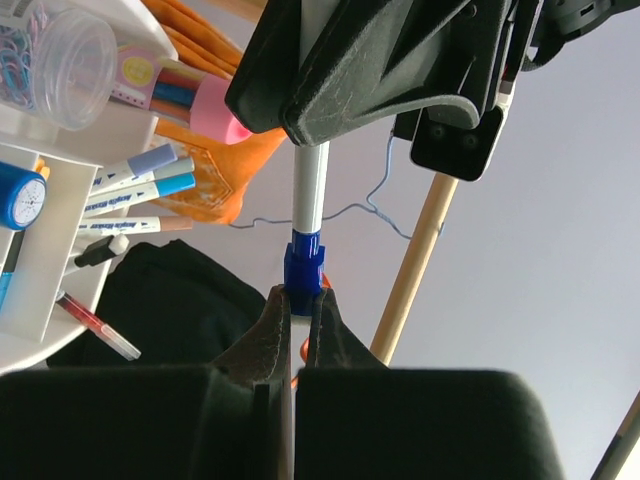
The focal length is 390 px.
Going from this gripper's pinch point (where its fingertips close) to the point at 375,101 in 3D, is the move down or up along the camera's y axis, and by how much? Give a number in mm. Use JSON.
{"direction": "up", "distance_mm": 58}

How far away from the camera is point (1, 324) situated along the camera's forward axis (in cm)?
24.9

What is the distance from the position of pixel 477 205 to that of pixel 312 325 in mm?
661

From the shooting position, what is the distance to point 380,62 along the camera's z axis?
0.099m

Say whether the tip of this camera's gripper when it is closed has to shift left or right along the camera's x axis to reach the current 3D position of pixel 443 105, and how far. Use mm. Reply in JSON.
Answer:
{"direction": "right", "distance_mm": 55}

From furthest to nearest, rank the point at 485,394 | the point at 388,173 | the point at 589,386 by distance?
the point at 589,386 → the point at 388,173 → the point at 485,394

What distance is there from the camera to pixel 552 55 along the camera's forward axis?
21.6cm

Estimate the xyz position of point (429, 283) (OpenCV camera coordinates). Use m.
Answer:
(0.196, 0.076, 0.720)

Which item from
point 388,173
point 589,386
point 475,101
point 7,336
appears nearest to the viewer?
point 475,101

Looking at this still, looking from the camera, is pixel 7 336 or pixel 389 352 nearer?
pixel 7 336

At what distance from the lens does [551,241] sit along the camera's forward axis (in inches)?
28.20

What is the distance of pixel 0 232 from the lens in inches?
7.89

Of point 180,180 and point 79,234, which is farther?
point 180,180

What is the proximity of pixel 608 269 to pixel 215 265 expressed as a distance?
0.717 m

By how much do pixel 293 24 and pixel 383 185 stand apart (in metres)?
0.614

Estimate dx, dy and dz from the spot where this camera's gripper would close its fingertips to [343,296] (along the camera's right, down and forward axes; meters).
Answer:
(0.044, 0.079, 0.569)

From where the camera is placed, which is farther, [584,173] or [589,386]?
[589,386]

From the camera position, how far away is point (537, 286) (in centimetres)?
73.3

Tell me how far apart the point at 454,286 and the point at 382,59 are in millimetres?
677

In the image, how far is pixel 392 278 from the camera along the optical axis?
28.19 inches

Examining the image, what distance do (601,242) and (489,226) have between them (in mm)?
222

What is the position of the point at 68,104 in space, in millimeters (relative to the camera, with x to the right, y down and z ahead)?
(-135, -73, 206)

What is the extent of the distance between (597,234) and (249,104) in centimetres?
82.2

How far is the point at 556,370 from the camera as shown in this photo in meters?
0.769

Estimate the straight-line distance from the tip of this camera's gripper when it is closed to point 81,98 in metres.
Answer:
0.174

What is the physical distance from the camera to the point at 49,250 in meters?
0.252

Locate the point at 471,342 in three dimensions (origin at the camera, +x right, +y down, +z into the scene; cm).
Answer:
(28.5, 19.2, 74.9)
